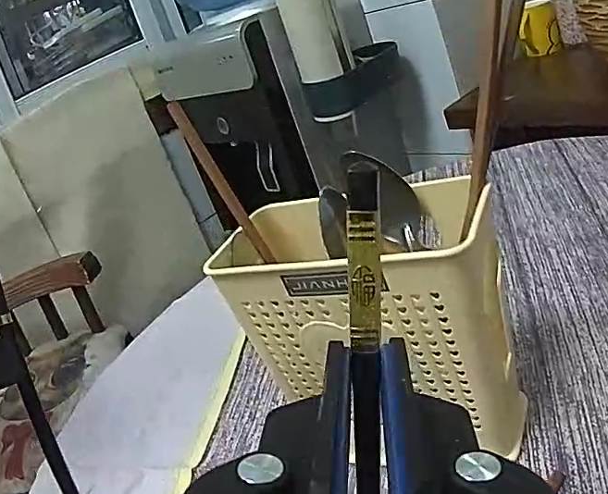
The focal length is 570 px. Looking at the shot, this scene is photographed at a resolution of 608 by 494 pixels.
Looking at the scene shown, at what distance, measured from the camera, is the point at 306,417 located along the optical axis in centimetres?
9.0

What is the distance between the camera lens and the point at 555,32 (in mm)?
989

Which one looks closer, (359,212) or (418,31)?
(359,212)

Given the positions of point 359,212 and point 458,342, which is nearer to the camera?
point 359,212

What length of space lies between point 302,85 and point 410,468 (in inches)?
35.01

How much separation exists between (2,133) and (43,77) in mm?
162

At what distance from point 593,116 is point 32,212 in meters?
0.96

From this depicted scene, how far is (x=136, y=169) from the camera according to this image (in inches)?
43.57

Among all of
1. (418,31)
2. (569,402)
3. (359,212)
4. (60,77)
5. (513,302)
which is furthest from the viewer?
(60,77)

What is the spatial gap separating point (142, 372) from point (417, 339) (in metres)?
0.34

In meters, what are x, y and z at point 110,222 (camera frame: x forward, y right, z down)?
(1.082, -0.383, -0.045)

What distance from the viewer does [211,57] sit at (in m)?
0.91

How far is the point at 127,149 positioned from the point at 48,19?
32.6 cm

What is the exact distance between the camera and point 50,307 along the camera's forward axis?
906 mm

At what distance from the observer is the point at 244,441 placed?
15.58 inches

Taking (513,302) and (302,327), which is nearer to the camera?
(302,327)

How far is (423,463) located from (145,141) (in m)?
1.12

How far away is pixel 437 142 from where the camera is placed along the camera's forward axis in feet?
3.46

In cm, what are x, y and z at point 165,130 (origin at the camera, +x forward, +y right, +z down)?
(113.7, -28.9, -23.6)

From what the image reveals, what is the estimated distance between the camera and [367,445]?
115 mm

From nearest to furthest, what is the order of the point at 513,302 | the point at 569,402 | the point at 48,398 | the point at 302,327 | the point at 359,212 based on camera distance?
the point at 359,212, the point at 302,327, the point at 569,402, the point at 513,302, the point at 48,398

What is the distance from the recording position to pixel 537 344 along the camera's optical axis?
1.211 ft

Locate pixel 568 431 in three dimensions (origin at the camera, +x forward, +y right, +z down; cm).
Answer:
(29.5, 15.2, 11.1)
